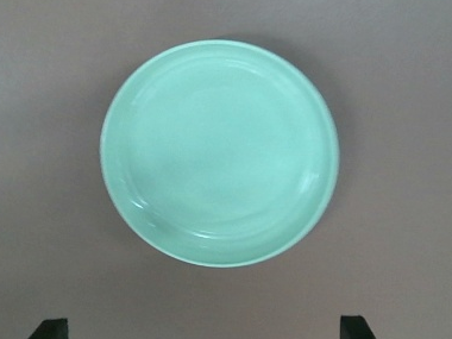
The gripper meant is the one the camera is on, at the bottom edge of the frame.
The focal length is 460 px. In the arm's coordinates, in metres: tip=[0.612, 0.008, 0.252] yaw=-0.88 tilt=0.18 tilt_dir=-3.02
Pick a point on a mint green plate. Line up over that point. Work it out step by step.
Mint green plate: pixel (220, 138)
Going straight down, the gripper lands at: (246, 151)
Gap right in the image: about -0.023 m
Gap up in the image: about 0.011 m
Image right, in the arm's axes = (cos(yaw), sin(yaw)) = (cos(-0.88), sin(-0.88)) = (0.637, -0.771)
Image up, in the arm's axes = (-sin(yaw), cos(yaw)) = (0.771, 0.637)
Move = gap right * image right + gap up * image up = -0.023 * (0.637, -0.771) + 0.011 * (0.771, 0.637) = (-0.006, 0.025) m
Target = tip + move = (0.612, 0.008) + (-0.006, 0.025) = (0.606, 0.033) m
Length of the move = sqrt((-0.006)^2 + 0.025^2) = 0.026 m
Lined up before moving (within 0.02 m)? 0.026 >= 0.02, so no
